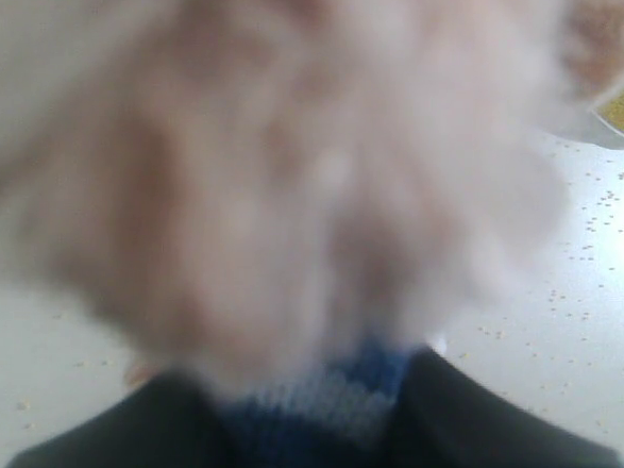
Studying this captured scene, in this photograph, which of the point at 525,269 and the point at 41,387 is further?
the point at 525,269

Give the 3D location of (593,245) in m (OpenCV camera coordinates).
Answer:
(0.170, 0.006, 0.324)

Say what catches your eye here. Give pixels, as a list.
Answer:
- teddy bear (283, 193)

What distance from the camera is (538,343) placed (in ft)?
0.998

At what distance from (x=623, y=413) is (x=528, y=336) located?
0.304 feet

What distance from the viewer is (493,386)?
29.1cm

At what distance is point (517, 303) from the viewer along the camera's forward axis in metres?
0.298

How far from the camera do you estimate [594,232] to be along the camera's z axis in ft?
1.063

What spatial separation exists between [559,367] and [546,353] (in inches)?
0.52

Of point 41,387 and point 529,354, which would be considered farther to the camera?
point 529,354

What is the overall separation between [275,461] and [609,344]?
0.987 ft

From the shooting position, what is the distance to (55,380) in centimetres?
20.1

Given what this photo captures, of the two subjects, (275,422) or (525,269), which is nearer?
(275,422)

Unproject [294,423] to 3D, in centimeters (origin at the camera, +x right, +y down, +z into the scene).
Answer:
(-0.3, 3.3, 9.4)

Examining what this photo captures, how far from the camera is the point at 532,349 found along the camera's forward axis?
30.2 centimetres

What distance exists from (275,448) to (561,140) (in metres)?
0.284

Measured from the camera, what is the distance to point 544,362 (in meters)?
0.306

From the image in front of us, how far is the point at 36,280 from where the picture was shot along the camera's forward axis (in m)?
0.194
